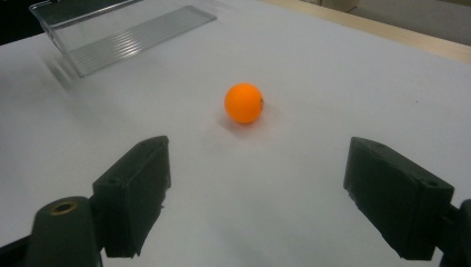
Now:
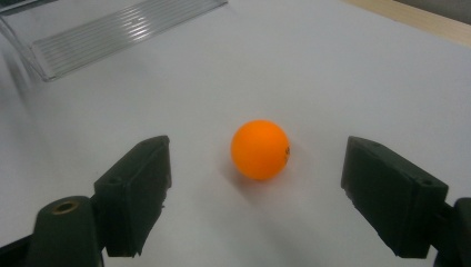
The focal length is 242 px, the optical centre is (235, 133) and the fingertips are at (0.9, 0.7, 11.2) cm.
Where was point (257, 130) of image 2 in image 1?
[241, 89]
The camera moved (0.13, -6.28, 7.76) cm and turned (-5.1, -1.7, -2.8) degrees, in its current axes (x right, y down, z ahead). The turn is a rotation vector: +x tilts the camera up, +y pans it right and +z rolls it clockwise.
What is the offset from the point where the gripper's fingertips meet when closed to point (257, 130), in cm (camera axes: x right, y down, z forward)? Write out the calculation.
In image 1: (241, 89)
Lens distortion: small
Without the rotation = (241, 89) rotated by (5.1, 1.7, 2.8) degrees = (251, 67)
Shift in y = 67 - 130 = -63 px
Pixels from centre = 67 - 133 = -66 px
Depth = (focal length × move down - pixels from centre × move ahead) / shift = (242 × (-6.28) - (-66) × 7.76) / (-63) = (-1519.76 - (-512.16)) / (-63) = -1007.6 / (-63) = 16.0 cm
Right of the camera = (x - centre x) × depth / focal length = (257 - 235) × 16.0 / 242 = 1.5 cm
Down from the camera = (y - centre y) × depth / focal length = (130 - 133) × 16.0 / 242 = -0.2 cm
From the fingertips = (right, down, depth) - fingertips = (1.5, -0.2, 16.0) - (0.9, 0.7, 11.2) = (0.6, -0.9, 4.8) cm
Between the fingers? no
